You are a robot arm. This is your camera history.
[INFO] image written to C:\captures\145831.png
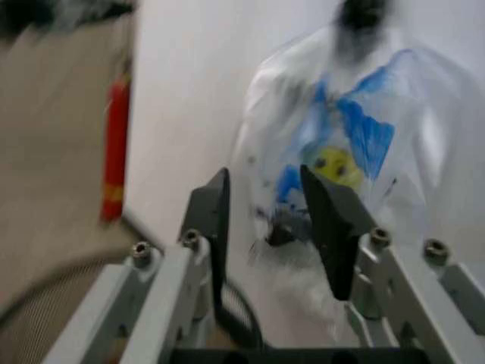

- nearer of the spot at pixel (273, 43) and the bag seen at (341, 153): The bag seen at (341, 153)
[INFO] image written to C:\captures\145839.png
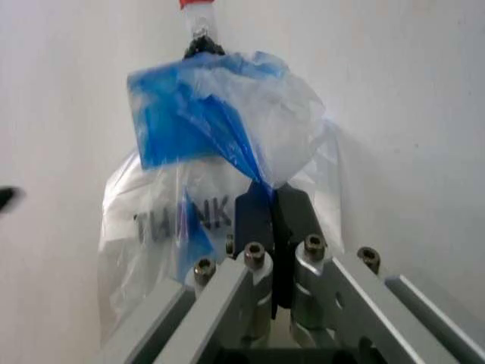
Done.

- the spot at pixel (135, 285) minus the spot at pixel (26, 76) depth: -6 inches
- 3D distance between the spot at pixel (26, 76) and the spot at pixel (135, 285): 17 inches
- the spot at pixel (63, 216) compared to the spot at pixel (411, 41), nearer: The spot at pixel (411, 41)
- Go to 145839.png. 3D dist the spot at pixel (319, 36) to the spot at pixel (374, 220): 7 inches
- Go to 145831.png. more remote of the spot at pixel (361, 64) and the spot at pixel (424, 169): The spot at pixel (361, 64)
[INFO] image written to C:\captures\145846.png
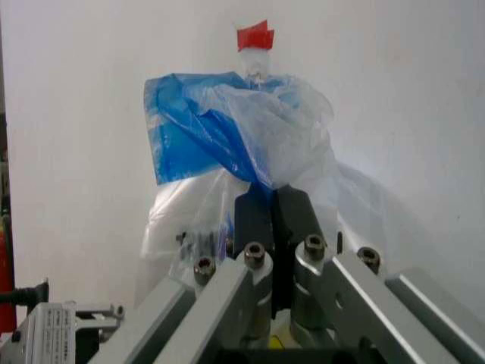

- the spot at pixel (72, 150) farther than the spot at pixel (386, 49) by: 11 inches
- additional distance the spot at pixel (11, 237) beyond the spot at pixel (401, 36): 18 inches
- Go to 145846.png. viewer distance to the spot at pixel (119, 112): 20 inches
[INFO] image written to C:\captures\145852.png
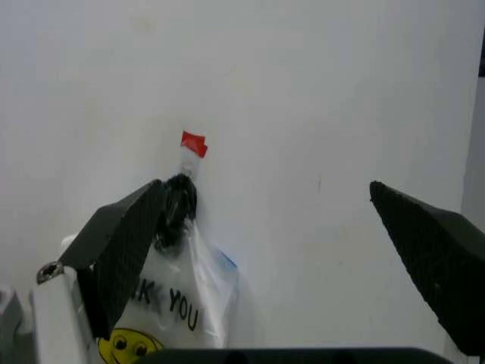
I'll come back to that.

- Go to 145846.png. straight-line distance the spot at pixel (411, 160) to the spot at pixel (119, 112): 20 inches
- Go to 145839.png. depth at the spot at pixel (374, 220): 11 inches
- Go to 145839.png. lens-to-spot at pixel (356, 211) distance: 12 inches
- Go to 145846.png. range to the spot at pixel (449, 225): 11 inches
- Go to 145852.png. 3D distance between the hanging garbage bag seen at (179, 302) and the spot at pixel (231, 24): 17 inches
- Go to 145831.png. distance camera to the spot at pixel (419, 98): 13 inches
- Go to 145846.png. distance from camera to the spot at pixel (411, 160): 11 inches
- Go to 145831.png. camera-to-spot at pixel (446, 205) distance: 14 inches
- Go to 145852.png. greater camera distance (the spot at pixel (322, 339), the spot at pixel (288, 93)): The spot at pixel (288, 93)
